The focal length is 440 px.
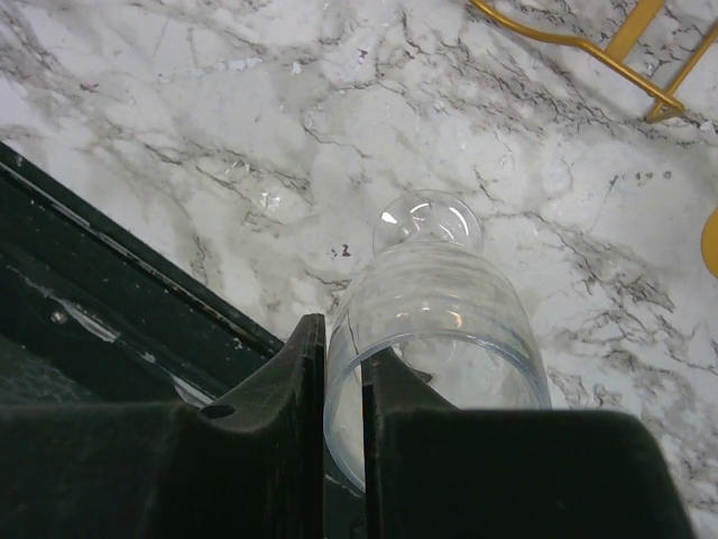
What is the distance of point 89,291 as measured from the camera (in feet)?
1.189

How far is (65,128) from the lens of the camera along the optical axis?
32.6 cm

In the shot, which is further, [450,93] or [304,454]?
[450,93]

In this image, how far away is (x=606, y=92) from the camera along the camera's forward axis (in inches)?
11.45

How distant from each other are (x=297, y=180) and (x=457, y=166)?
0.115m

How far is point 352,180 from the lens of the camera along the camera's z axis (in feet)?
1.050

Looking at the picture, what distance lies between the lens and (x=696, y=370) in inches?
13.33

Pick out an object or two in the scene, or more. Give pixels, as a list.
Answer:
- clear wine glass (449, 303)

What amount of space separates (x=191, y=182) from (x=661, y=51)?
1.099 ft

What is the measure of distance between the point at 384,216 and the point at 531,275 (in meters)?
0.119

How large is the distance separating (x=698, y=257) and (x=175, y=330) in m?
0.407

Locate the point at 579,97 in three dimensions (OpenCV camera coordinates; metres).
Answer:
(0.146, -0.118, 0.293)

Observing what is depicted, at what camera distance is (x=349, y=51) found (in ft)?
0.973

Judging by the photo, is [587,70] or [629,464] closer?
[629,464]

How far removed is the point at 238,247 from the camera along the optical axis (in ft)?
1.119

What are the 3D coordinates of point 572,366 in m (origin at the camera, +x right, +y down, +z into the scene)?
(0.167, 0.074, 0.346)

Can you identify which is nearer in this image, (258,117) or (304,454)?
(304,454)

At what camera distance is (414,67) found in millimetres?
296
